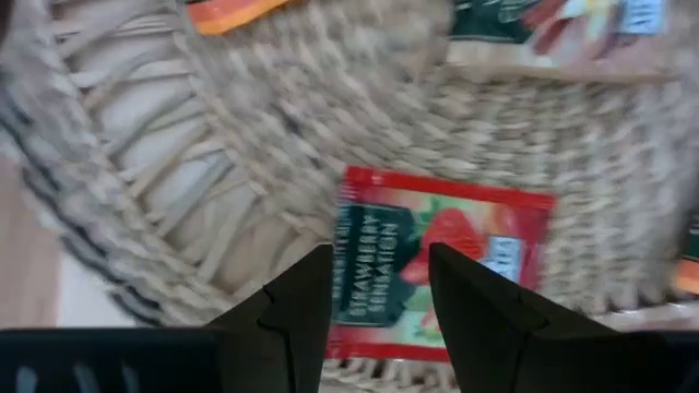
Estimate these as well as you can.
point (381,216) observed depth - 4.8 inches
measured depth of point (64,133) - 4.5 inches
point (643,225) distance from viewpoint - 5.2 inches
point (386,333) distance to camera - 5.0 inches
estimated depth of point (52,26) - 4.3 inches
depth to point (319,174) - 4.8 inches
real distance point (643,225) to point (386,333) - 4.2 inches
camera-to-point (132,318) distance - 4.8 inches
